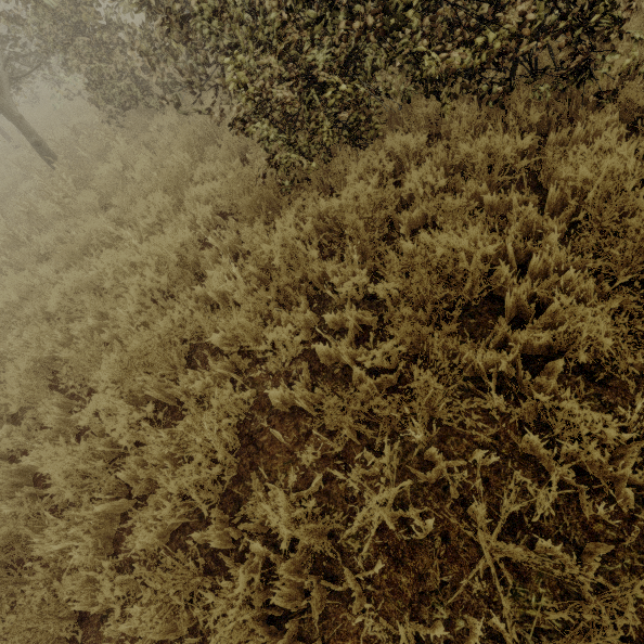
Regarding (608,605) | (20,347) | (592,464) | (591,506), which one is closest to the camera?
(608,605)

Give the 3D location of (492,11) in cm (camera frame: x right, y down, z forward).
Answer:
(136, -248, 279)

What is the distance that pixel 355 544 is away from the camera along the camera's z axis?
7.85 feet

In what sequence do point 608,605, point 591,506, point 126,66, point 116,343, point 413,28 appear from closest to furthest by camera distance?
point 608,605, point 591,506, point 413,28, point 116,343, point 126,66

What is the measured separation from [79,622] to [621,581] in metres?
3.87

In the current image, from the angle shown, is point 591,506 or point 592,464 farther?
point 592,464

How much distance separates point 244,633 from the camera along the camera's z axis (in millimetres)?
2142

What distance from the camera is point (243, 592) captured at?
2.16 meters

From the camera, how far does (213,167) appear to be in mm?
5633

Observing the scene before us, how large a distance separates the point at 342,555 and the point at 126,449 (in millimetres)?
2466

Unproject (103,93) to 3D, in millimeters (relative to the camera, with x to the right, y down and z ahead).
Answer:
(-4537, -4739, 7189)

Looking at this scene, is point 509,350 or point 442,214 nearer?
point 509,350

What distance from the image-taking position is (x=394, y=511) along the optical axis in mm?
2507

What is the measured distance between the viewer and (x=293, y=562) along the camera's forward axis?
2326 mm

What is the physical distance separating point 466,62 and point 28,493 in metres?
5.63

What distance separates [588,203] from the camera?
10.3ft

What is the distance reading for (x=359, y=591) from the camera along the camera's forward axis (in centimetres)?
224

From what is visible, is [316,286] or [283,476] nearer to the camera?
[283,476]

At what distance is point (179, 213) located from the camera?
17.7 feet

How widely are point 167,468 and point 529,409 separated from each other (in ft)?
9.43

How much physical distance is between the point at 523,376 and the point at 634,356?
73cm

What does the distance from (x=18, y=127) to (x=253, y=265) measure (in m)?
7.16

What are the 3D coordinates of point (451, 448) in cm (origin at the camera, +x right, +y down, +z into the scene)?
(97, 95, 261)
